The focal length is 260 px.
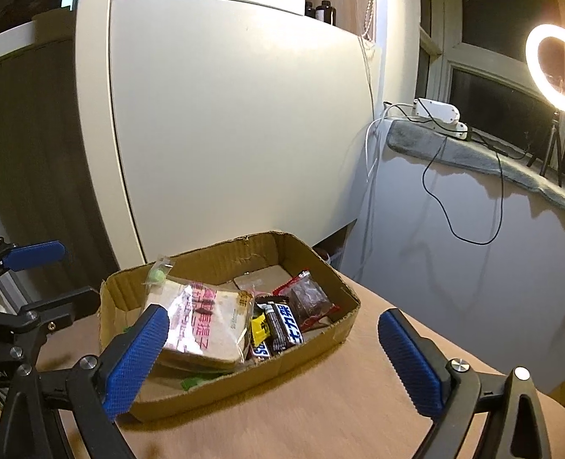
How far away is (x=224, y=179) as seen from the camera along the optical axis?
37.4 centimetres

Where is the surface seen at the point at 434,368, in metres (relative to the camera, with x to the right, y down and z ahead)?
(0.050, 0.044, 0.065)

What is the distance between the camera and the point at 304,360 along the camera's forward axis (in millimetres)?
245

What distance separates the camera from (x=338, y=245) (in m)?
0.854

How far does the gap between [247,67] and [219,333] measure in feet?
1.098

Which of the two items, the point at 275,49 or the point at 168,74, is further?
the point at 275,49

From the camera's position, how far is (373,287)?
830 mm

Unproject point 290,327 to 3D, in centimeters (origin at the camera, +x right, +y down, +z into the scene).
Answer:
(0.9, 10.3, 26.2)

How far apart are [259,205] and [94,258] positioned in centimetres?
31.7

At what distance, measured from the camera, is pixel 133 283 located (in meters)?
0.274

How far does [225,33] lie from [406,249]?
0.693 metres

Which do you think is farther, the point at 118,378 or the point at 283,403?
the point at 283,403

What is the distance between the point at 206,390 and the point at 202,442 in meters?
0.062

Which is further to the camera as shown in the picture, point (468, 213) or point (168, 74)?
point (468, 213)

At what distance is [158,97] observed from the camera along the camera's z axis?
24.7 cm

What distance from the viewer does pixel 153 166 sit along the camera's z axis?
0.284 meters

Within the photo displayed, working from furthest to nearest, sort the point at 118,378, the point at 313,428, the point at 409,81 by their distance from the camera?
the point at 409,81, the point at 313,428, the point at 118,378

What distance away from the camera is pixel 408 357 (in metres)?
0.078

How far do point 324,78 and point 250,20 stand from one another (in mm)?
198

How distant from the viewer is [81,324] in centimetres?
25.1

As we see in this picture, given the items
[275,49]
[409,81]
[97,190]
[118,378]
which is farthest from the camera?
[409,81]

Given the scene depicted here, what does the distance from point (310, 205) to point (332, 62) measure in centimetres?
31.0

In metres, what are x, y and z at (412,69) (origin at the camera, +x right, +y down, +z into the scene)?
(0.445, -0.537, 0.674)
